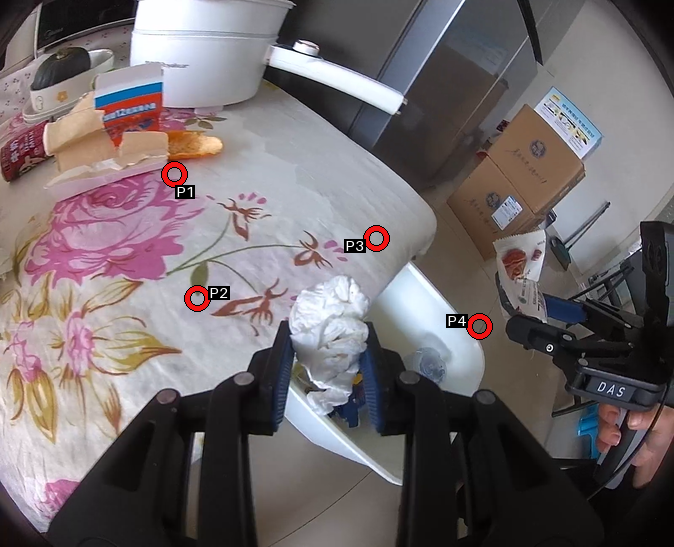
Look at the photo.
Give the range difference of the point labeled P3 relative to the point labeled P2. The point labeled P3 is farther by 9.7 centimeters.
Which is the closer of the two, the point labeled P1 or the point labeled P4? The point labeled P1, I think.
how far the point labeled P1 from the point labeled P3 My estimate is 21.0 centimeters.
